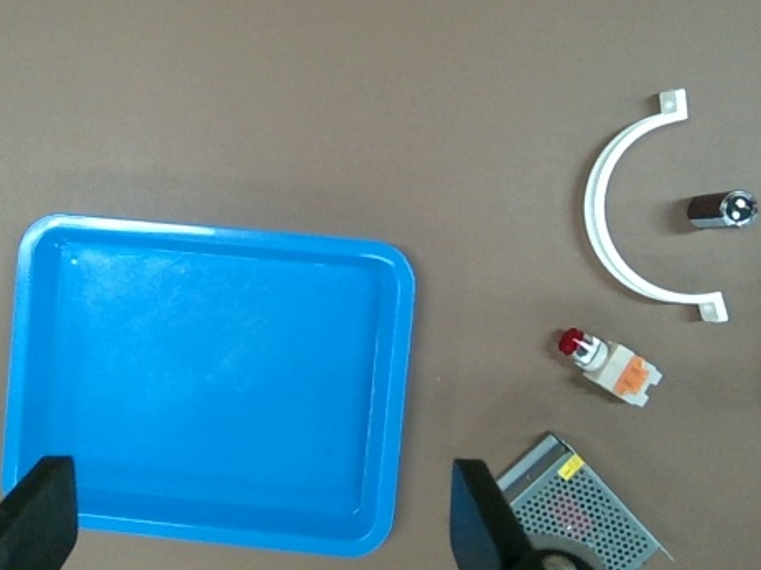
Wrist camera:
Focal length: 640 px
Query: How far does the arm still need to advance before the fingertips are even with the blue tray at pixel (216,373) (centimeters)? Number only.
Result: 39.0
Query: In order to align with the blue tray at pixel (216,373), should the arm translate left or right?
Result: left
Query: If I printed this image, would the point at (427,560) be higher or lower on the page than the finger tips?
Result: lower
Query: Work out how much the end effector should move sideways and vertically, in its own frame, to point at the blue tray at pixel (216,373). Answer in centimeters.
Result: left: 6.6, down: 7.8
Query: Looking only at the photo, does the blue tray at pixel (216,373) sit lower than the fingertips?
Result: no
